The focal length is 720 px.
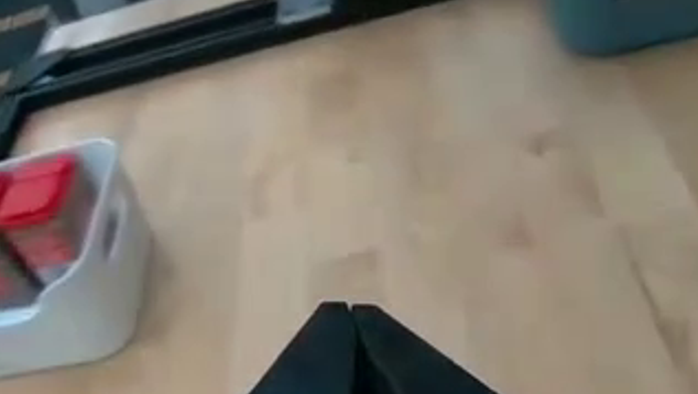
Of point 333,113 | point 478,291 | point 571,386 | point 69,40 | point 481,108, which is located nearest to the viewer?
point 571,386

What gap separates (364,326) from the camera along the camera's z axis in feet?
0.31

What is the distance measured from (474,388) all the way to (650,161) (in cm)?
42.7

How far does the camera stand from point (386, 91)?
592 mm

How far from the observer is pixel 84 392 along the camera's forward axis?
0.44 metres

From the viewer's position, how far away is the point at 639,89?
518 millimetres

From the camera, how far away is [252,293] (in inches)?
18.30

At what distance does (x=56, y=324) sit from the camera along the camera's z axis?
41.6 cm

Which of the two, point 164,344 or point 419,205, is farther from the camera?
point 419,205

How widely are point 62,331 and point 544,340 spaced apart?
0.926 ft

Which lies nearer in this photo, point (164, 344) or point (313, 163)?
point (164, 344)

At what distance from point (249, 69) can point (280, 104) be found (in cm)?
7.6

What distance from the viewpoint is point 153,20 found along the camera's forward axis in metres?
0.80

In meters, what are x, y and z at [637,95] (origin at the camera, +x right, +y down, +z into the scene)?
(0.197, -0.069, 0.513)

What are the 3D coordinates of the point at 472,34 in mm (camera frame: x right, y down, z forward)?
(102, -137, 620)

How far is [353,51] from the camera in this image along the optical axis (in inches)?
25.48

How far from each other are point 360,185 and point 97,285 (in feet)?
0.64

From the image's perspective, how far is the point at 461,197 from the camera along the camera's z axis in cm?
48.4

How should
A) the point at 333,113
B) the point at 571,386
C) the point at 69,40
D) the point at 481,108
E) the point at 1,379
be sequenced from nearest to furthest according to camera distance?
the point at 571,386
the point at 1,379
the point at 481,108
the point at 333,113
the point at 69,40

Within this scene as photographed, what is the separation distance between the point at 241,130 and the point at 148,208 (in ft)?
0.34

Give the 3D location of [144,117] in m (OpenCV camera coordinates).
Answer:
(-0.193, -0.074, 0.658)

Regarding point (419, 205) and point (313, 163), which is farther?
point (313, 163)

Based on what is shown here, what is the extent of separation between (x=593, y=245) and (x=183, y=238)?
0.28 meters
